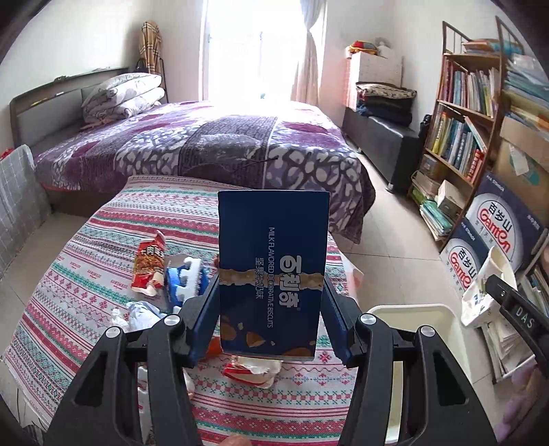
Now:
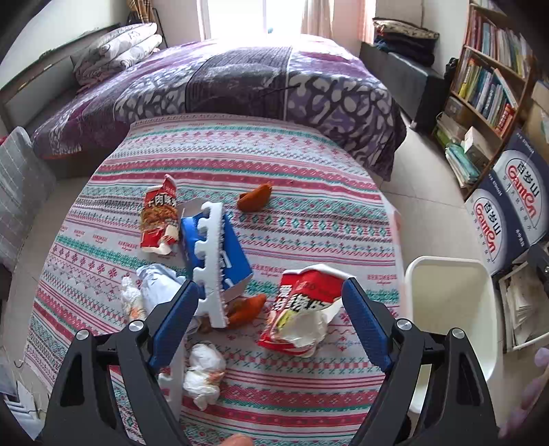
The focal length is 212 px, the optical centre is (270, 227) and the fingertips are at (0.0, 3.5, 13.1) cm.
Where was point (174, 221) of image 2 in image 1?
[161, 270]
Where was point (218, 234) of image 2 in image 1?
[196, 283]
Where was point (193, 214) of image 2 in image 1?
[177, 266]
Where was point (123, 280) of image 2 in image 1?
[113, 311]
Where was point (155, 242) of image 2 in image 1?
[144, 284]
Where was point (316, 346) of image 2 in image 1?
[274, 379]
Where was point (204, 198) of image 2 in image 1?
[187, 254]
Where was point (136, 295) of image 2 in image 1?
[123, 324]
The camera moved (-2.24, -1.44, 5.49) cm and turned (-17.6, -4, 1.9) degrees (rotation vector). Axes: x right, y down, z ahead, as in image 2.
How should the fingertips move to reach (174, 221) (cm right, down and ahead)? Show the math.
Match in image 1: (161, 270)
Lens distortion: too large to triangulate
Depth: about 24.4 cm
Right of the camera: about -11.9 cm
Down from the camera: about -0.7 cm
From the fingertips = (right, down, depth) - fingertips = (-11.9, -0.7, 24.4) - (0.0, 3.5, 13.1) = (-11.9, -4.2, 11.3) cm
Between the fingers? no
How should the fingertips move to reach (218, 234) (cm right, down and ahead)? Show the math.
Match in image 1: (196, 283)
Lens distortion: too large to triangulate
Depth: about 21.2 cm
Right of the camera = (x - centre x) * depth / focal length = (218 - 270) * 21.2 / 212 = -5.2 cm
Down from the camera = (y - centre y) * depth / focal length = (234 - 227) * 21.2 / 212 = 0.7 cm
From the fingertips = (right, down, depth) - fingertips = (-5.2, 0.7, 21.2) - (0.0, 3.5, 13.1) = (-5.2, -2.8, 8.1) cm
Between the fingers? no
